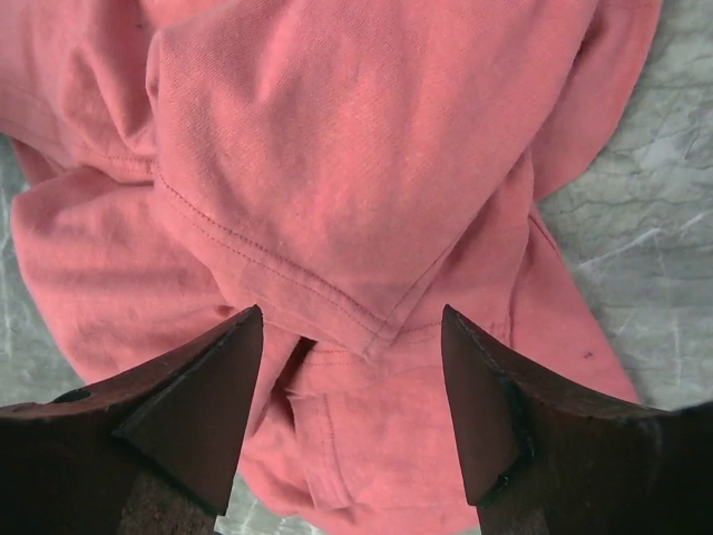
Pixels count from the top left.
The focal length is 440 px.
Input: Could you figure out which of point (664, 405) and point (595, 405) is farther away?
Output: Point (664, 405)
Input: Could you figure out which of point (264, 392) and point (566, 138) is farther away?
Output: Point (264, 392)
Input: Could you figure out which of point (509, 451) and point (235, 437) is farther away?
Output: Point (235, 437)
